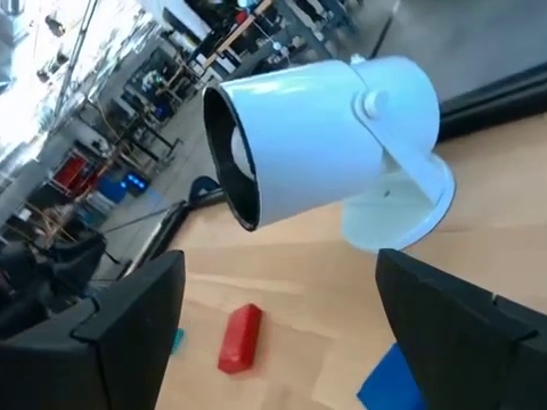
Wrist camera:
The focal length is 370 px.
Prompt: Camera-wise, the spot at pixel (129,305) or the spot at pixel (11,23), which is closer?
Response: The spot at pixel (129,305).

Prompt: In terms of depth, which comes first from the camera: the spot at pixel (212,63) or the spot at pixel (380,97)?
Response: The spot at pixel (380,97).

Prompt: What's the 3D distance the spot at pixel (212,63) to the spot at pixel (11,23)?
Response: About 244.9 cm.

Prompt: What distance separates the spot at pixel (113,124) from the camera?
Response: About 489.9 cm.

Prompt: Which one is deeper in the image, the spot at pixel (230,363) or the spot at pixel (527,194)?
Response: The spot at pixel (230,363).

